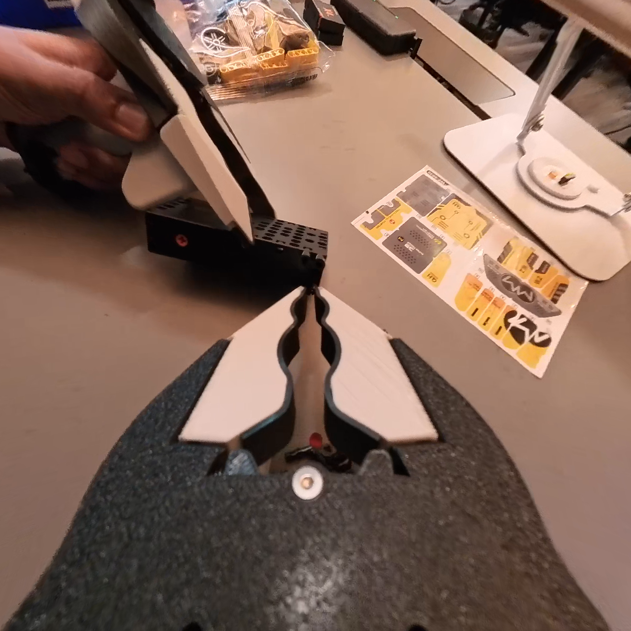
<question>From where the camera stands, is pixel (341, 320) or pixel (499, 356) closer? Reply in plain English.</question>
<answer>Pixel (341, 320) sits closer.</answer>
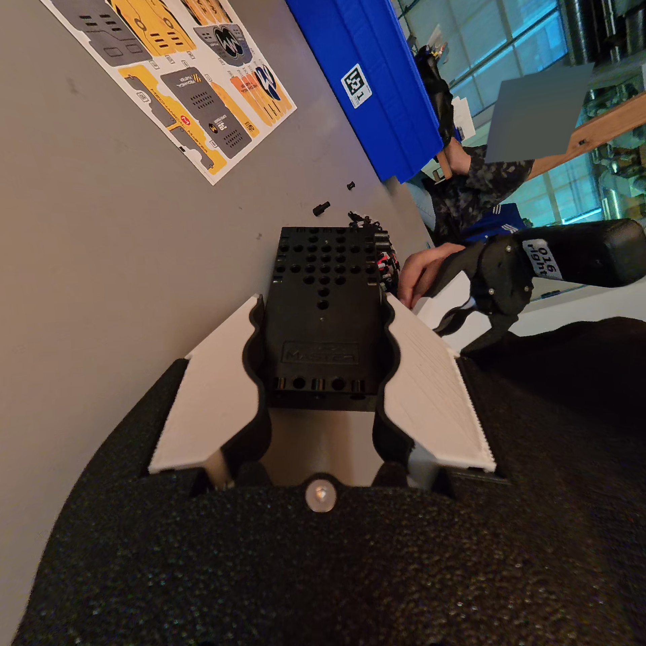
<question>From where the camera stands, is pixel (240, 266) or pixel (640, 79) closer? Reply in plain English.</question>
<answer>Pixel (240, 266) sits closer.</answer>
